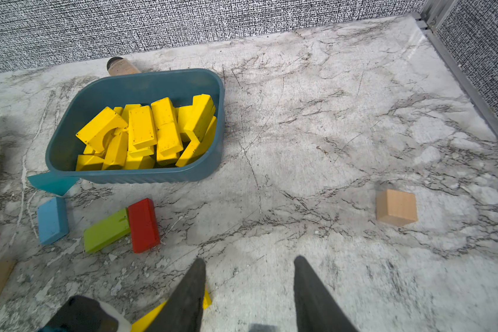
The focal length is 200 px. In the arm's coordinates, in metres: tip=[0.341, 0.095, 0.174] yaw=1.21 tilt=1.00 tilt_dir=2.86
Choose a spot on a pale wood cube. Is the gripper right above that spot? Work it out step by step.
Pale wood cube: pixel (396, 207)
Where the gripper would land: (266, 277)
Error right in the picture ≈ 0.150 m
Error up in the picture ≈ 0.064 m
Picture right, in the arm's axes = (cos(yaw), sin(yaw)) = (cos(1.21), sin(1.21)) = (0.353, 0.936)
Picture up, in the arm's axes = (-sin(yaw), cos(yaw)) = (-0.936, 0.353)
Move = error right · picture right + error up · picture up = 0.150 · (0.353, 0.936) + 0.064 · (-0.936, 0.353) = (-0.007, 0.163) m
Target = tip + move = (0.341, 0.095) + (-0.007, 0.163) = (0.334, 0.258) m
Length of the move = √((-0.007)² + 0.163²) = 0.163 m
Lined up (within 0.02 m)? 0.163 ≥ 0.02, so no
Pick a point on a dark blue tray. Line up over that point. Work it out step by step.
Dark blue tray: pixel (133, 178)
Where the gripper would land: (266, 277)
Error right in the picture ≈ -0.170 m
Error up in the picture ≈ 0.105 m
Picture right, in the arm's axes = (cos(yaw), sin(yaw)) = (cos(1.21), sin(1.21)) = (0.353, 0.936)
Picture up, in the arm's axes = (-sin(yaw), cos(yaw)) = (-0.936, 0.353)
Move = error right · picture right + error up · picture up = -0.170 · (0.353, 0.936) + 0.105 · (-0.936, 0.353) = (-0.158, -0.122) m
Target = tip + move = (0.341, 0.095) + (-0.158, -0.122) = (0.183, -0.027) m
Length of the move = √((-0.158)² + (-0.122)²) = 0.200 m
Lined up already (within 0.02 m)? 0.200 ≥ 0.02, so no
